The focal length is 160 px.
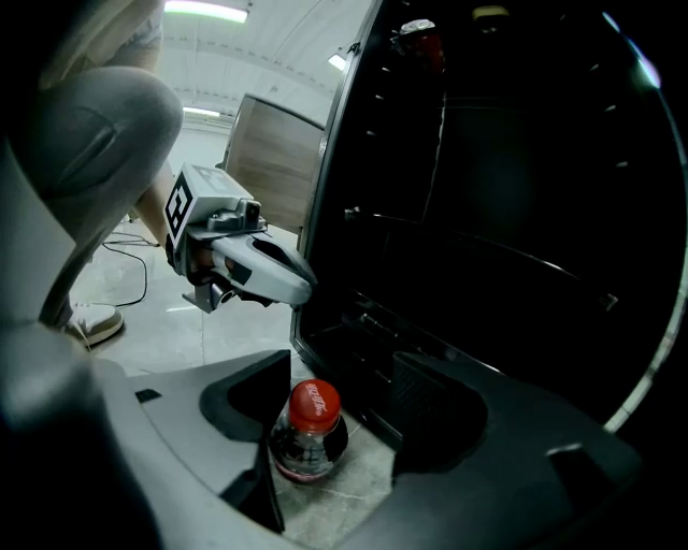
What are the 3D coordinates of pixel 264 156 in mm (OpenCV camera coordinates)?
(-367, -556, 589)

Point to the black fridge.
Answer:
(483, 216)

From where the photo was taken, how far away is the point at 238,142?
490mm

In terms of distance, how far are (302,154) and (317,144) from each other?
0.111 metres

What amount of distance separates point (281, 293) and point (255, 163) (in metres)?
0.773

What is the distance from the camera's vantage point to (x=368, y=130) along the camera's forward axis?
0.639 feet

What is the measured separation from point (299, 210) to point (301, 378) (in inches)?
32.14

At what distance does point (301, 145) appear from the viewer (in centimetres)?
66.7

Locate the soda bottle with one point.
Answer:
[309,430]

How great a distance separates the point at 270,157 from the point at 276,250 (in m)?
0.740

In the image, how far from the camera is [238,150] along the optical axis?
0.508 m

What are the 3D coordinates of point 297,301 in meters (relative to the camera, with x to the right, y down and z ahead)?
(-0.043, 0.021, 0.139)

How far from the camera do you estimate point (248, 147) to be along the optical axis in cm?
52.9

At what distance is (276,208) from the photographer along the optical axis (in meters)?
0.746

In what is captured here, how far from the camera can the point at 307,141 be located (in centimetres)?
67.5

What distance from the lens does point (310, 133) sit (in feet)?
2.172
